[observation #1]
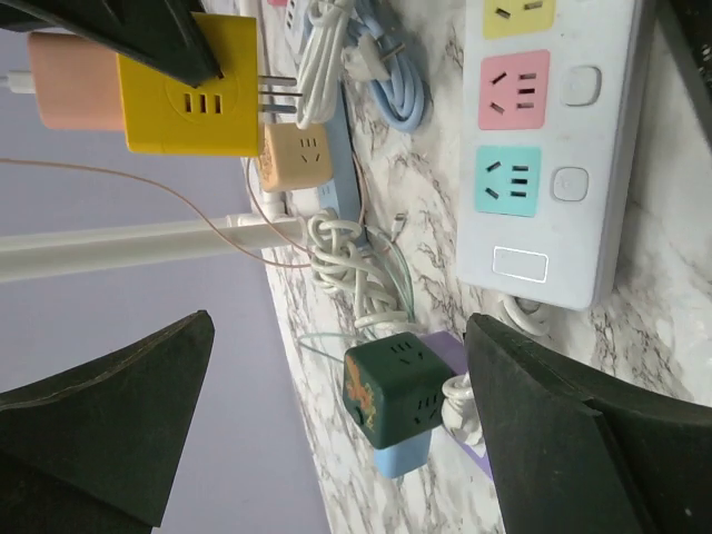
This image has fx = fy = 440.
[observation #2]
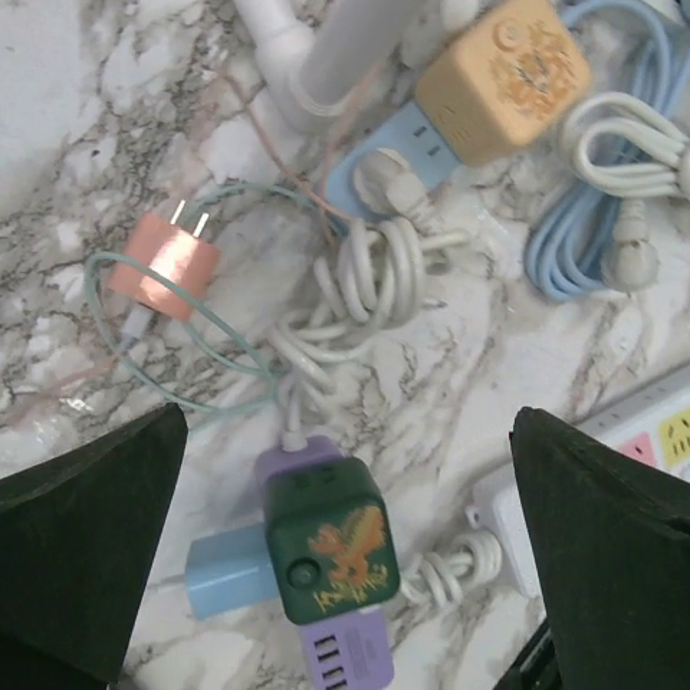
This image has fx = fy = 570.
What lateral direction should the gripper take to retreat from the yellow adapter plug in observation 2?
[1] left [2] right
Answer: 1
